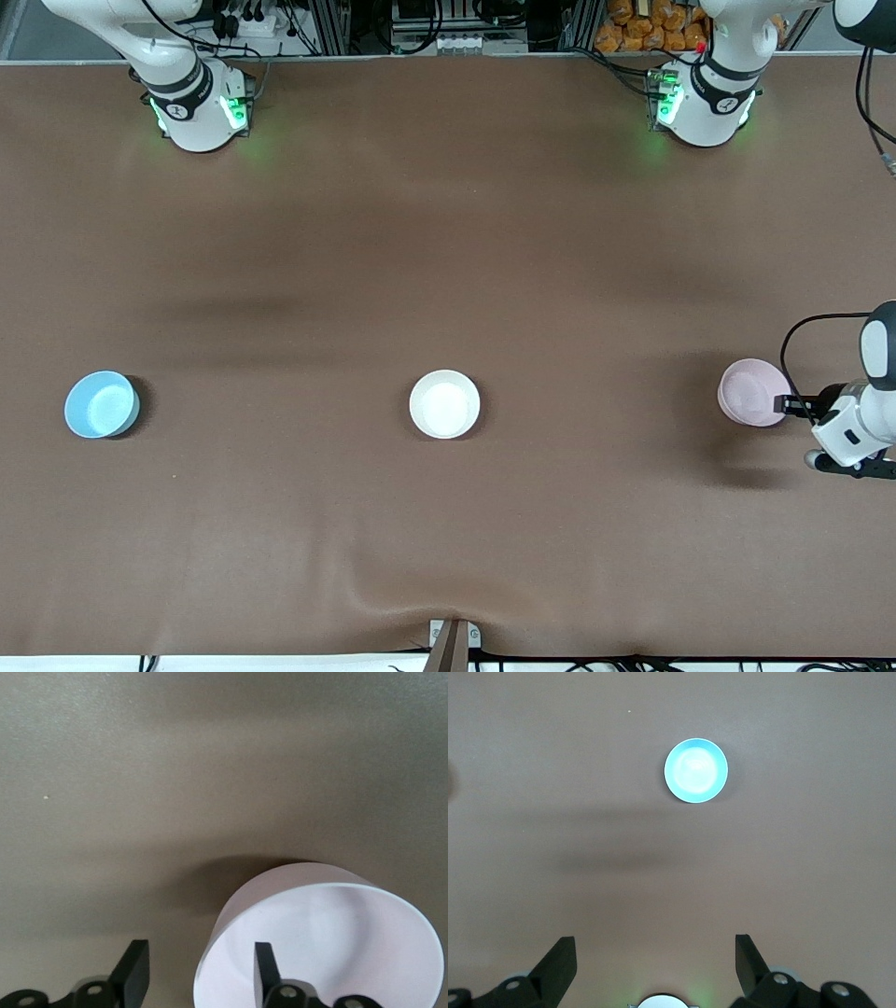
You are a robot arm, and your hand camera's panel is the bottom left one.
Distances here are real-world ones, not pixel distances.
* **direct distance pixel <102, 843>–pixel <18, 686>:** 3 inches
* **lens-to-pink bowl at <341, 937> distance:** 8 inches
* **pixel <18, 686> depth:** 6 inches
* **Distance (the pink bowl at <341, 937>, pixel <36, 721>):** 8 inches
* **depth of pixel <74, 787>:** 7 inches
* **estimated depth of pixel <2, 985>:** 8 inches
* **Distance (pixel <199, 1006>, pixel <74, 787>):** 5 inches
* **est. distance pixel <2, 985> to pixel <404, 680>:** 11 inches
